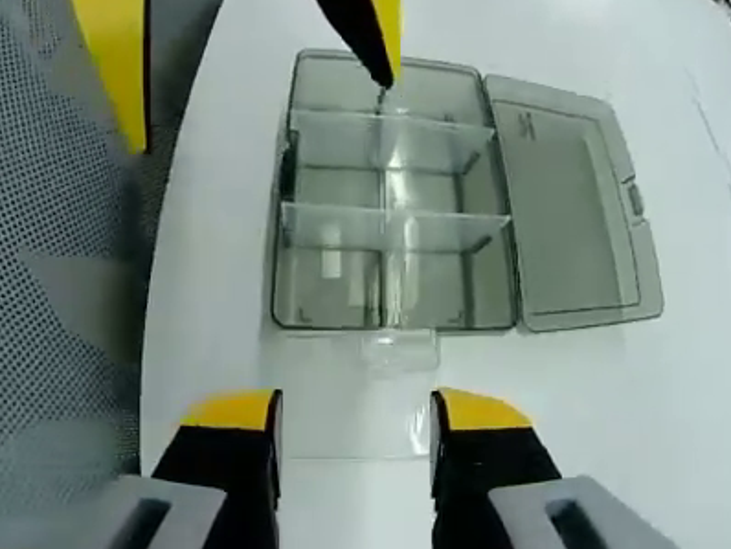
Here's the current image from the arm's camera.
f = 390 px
Q: Estimate the camera's range to the surface at [496, 371]. Report lengths in millimetres.
A: 219 mm.
Q: camera to the surface at [210, 234] distance pls
Report lengths in millimetres.
A: 216 mm.
Q: depth of the surface at [607, 245]
Report lengths in millimetres.
A: 230 mm.
